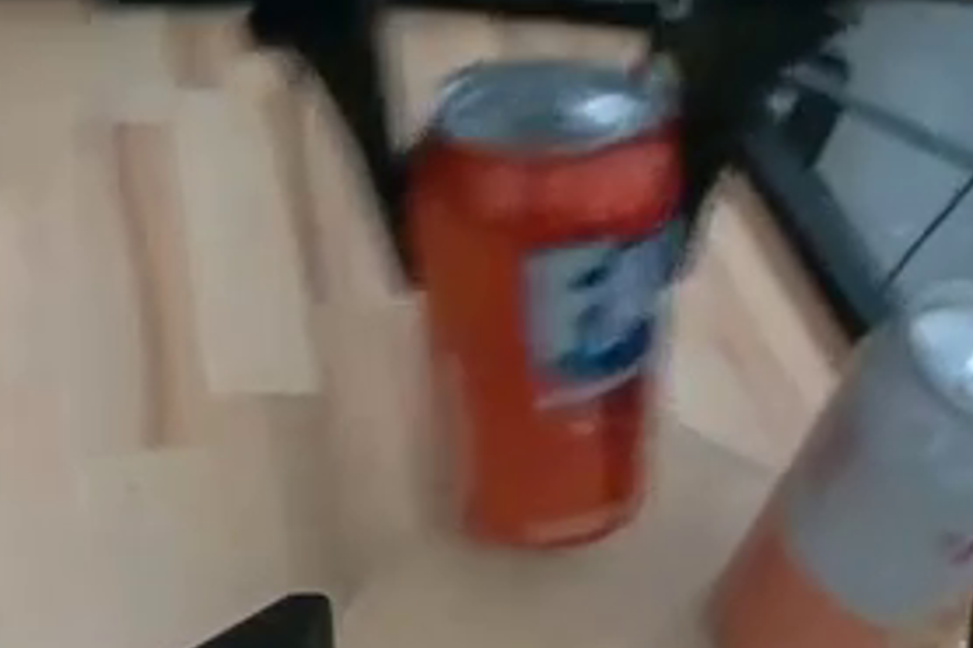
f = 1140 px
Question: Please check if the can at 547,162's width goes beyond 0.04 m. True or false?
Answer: true

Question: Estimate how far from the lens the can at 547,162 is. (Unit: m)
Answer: Close to 0.252 m.

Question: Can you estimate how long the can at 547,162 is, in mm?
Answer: That's around 128 mm.

